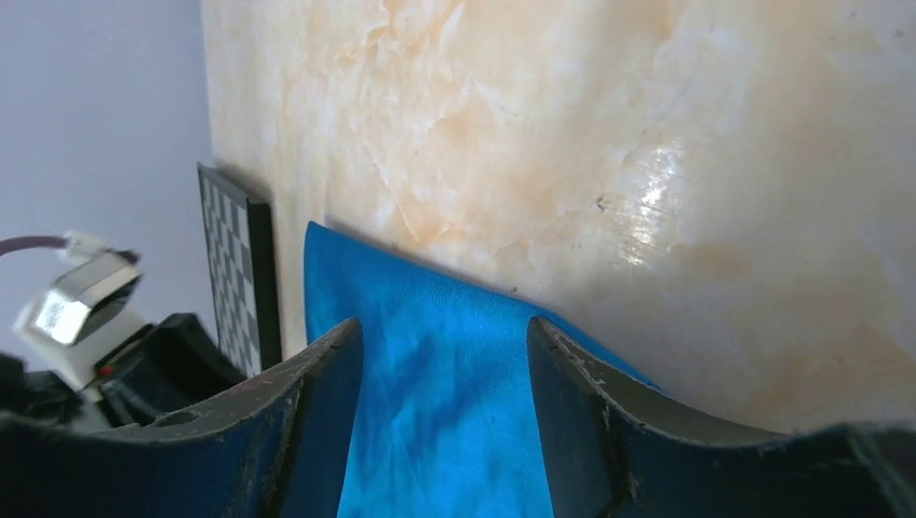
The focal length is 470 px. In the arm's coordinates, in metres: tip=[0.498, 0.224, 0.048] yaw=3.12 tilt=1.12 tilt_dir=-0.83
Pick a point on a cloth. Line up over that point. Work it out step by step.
Cloth: pixel (446, 461)
Going straight down, the gripper lands at: (503, 315)
Gap right in the image: about -0.040 m
Gap up in the image: about -0.079 m
Image right, in the arm's axes = (cos(yaw), sin(yaw)) = (cos(3.12), sin(3.12)) = (-1.000, 0.022)
Image up, in the arm's axes = (-sin(yaw), cos(yaw)) = (-0.022, -1.000)
Move = gap right * image right + gap up * image up = -0.040 * (-1.000, 0.022) + (-0.079) * (-0.022, -1.000) = (0.042, 0.078) m
New position = tip + move = (0.498, 0.224) + (0.042, 0.078) = (0.540, 0.302) m
Distance to move = sqrt(0.042^2 + 0.078^2) = 0.089 m
Lined up before the move (within 0.02 m)? 0.089 >= 0.02, so no
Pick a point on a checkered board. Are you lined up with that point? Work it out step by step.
Checkered board: pixel (237, 210)
Going straight down, the gripper lands at: (503, 315)
Gap right in the image: about -0.375 m
Gap up in the image: about 0.020 m
Image right, in the arm's axes = (cos(yaw), sin(yaw)) = (cos(3.12), sin(3.12)) = (-1.000, 0.022)
Image up, in the arm's axes = (-sin(yaw), cos(yaw)) = (-0.022, -1.000)
Move = gap right * image right + gap up * image up = -0.375 * (-1.000, 0.022) + 0.020 * (-0.022, -1.000) = (0.375, -0.028) m
New position = tip + move = (0.498, 0.224) + (0.375, -0.028) = (0.873, 0.196) m
Distance to move = sqrt(0.375^2 + (-0.028)^2) = 0.376 m
Lined up (within 0.02 m)? 0.376 >= 0.02, so no
